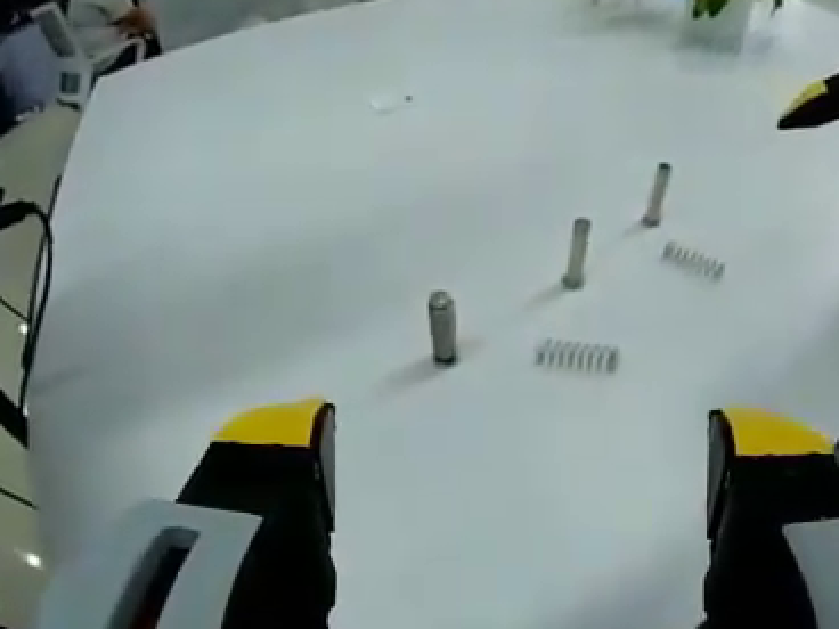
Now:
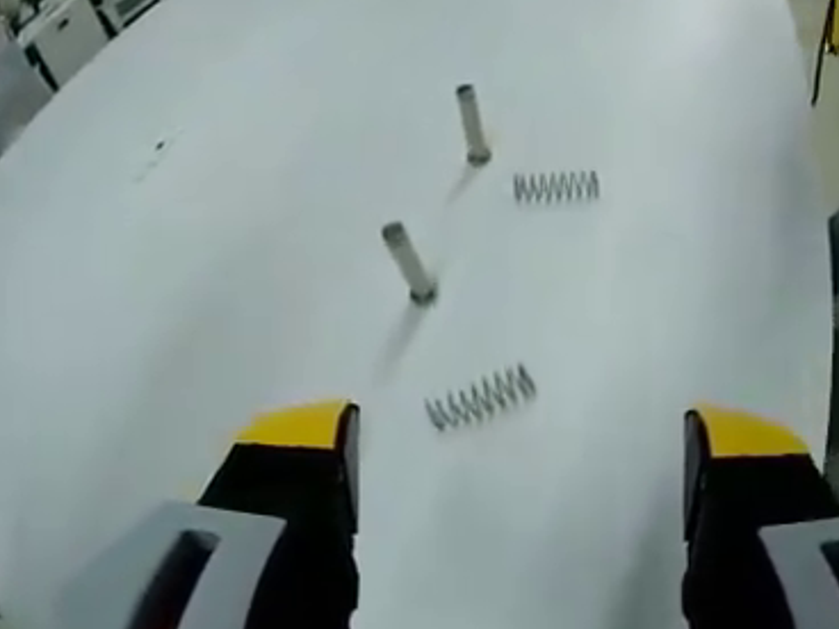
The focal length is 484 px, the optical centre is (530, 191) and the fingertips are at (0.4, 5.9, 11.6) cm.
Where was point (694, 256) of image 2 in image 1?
[765, 346]
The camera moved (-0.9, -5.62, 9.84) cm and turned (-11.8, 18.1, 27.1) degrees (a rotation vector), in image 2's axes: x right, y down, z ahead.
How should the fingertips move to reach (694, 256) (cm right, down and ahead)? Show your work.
Same point in image 1: (765, 346)
Lens distortion: significant, but it mostly cancels in the depth
With the camera's turn undone = (765, 346) rotated by (11.8, -18.1, -27.1) degrees = (614, 160)
Disparity in y = 160 − 256 = -96 px
Pixels from centre = 160 − 191 = -31 px
Depth = (focal length × move down − pixels from centre × move ahead) ÷ disparity = (484 × (-5.62) − (-31) × 9.84) ÷ (-96) = (-2720.08 − (-305.04)) ÷ (-96) = -2415.04 ÷ (-96) = 25.2 cm
Right of the camera ≈ 8.9 cm
Down from the camera ≈ 3.5 cm
From the fingertips = (right, down, depth) − fingertips = (8.9, 3.5, 25.2) − (0.4, 5.9, 11.6) = (8.5, -2.4, 13.6) cm
Between the fingers? no
